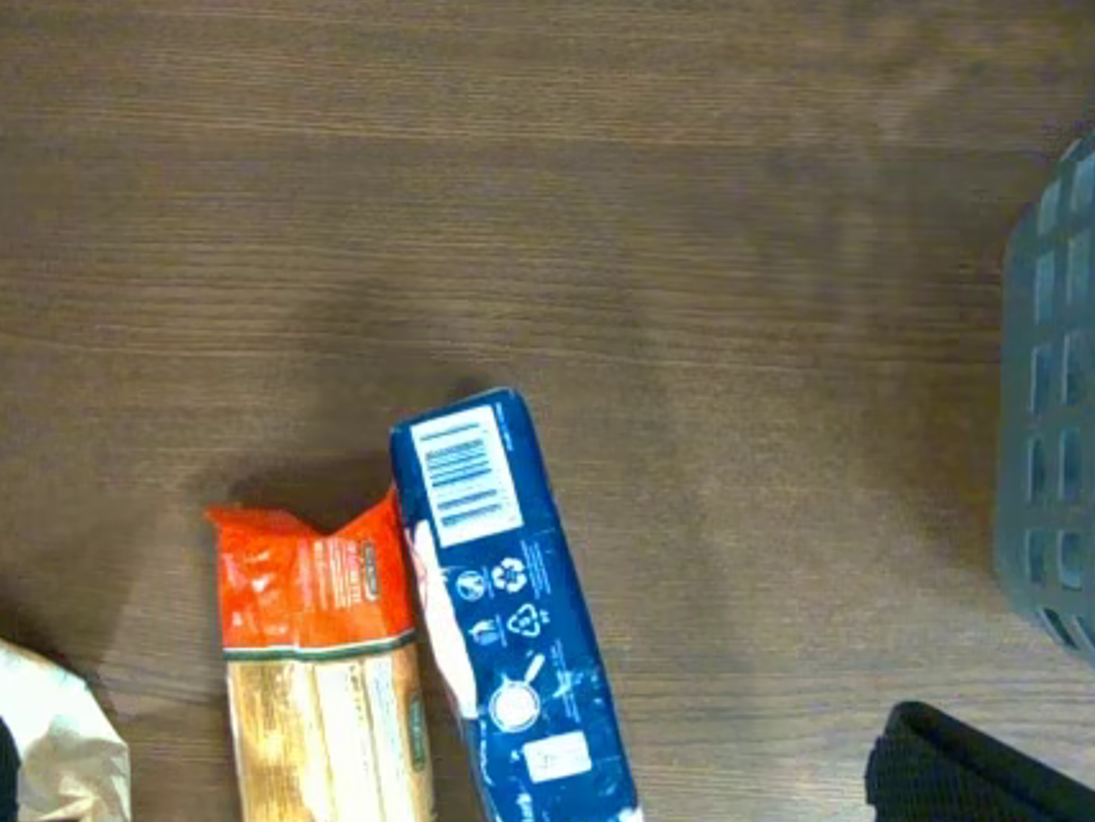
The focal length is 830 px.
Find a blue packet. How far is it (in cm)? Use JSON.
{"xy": [505, 608], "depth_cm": 29.7}
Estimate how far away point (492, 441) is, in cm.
30.3
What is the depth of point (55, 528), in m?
0.386
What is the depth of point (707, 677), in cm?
36.6
